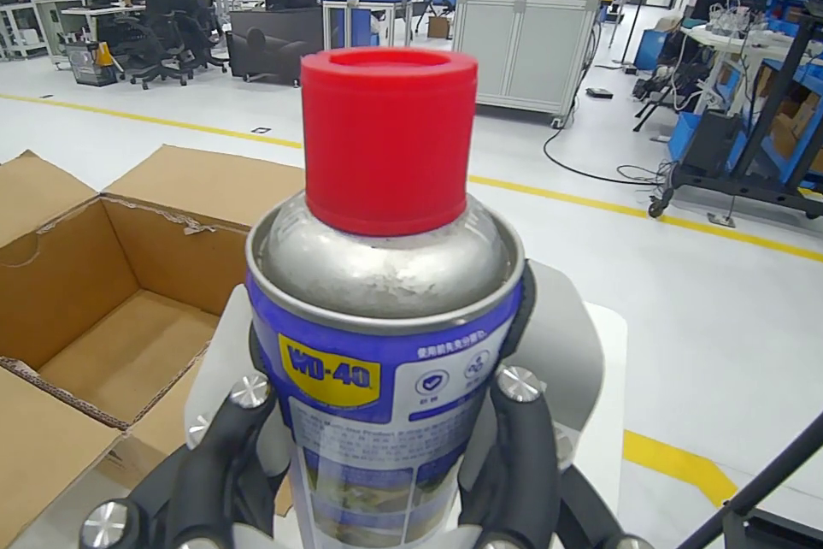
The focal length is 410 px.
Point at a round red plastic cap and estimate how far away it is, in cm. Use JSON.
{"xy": [387, 136], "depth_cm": 6.8}
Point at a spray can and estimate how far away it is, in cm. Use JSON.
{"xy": [384, 282], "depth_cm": 7.5}
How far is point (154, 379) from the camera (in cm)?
47.1
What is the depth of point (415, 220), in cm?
7.6
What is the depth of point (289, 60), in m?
4.106
